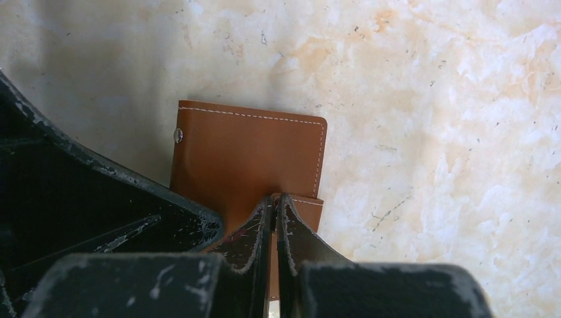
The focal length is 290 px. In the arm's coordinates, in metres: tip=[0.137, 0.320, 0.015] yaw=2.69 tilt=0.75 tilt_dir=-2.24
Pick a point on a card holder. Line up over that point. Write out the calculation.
Card holder: pixel (245, 156)
Spot straight below the gripper: (268, 193)
Gap right in the picture ~ -0.015 m
Gap up in the picture ~ 0.024 m
Picture right, in the arm's axes = (cos(yaw), sin(yaw)) = (cos(2.69), sin(2.69)) = (-0.900, 0.436)
Picture up, in the arm's axes = (-sin(yaw), cos(yaw)) = (-0.436, -0.900)
Move = gap right * picture right + gap up * picture up = -0.015 * (-0.900, 0.436) + 0.024 * (-0.436, -0.900) = (0.003, -0.028) m
Goal = tip + move = (0.137, 0.320) + (0.003, -0.028) = (0.140, 0.292) m
Length of the move = sqrt(0.003**2 + (-0.028)**2) = 0.028 m
Lined up before moving (within 0.02 m)? 0.028 >= 0.02, so no
